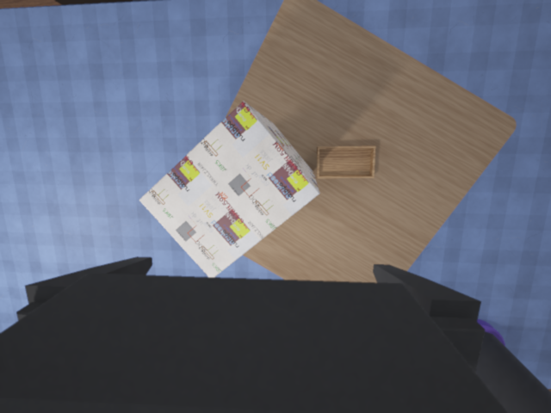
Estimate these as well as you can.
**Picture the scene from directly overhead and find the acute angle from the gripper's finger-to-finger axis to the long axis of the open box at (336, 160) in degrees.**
2

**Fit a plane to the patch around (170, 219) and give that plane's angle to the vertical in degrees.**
90

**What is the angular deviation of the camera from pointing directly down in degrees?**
13

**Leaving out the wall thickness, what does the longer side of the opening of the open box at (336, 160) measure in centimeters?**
8.0

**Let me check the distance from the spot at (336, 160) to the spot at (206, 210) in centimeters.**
26.1

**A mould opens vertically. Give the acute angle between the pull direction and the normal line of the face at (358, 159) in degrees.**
0

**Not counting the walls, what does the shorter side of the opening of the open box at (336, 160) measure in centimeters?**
4.2

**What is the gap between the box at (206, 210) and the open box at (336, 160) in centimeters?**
0.6

